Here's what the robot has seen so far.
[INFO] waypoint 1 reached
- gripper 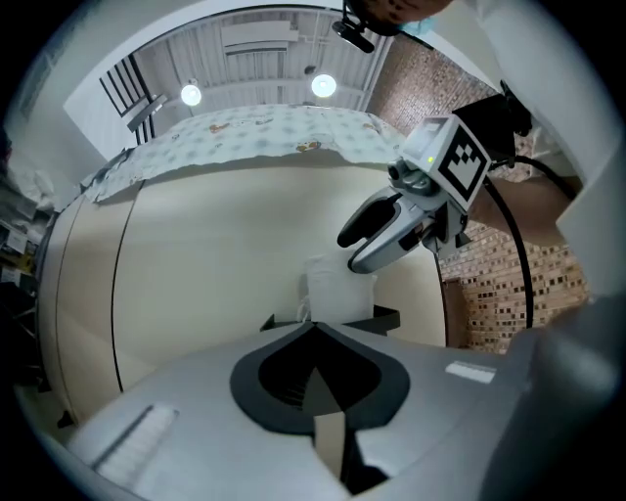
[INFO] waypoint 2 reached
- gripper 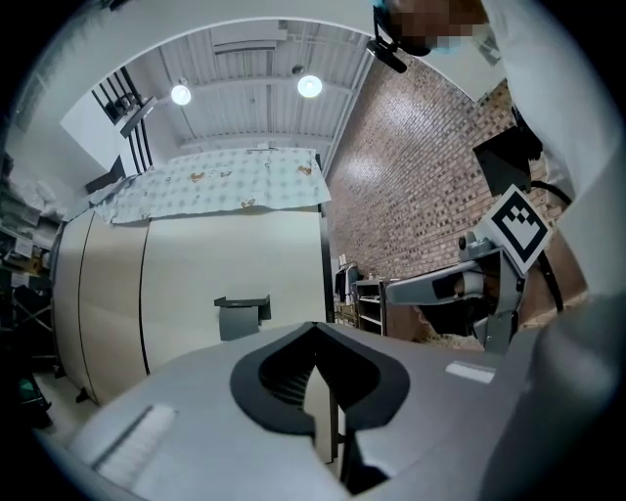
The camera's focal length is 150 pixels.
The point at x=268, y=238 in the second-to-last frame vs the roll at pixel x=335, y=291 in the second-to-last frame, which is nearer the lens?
The roll at pixel x=335, y=291 in the second-to-last frame

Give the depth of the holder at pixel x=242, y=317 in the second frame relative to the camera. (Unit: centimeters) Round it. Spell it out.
Forty-one centimetres

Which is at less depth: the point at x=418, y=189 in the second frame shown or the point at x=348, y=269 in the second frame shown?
The point at x=418, y=189 in the second frame shown

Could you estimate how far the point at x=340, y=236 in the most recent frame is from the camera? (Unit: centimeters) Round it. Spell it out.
Four hundred fifty-eight centimetres

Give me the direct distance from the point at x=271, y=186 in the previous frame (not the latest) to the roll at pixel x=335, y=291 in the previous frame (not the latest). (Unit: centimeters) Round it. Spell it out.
Twenty-seven centimetres

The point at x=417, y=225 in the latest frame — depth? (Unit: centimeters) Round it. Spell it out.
One hundred seventy-one centimetres

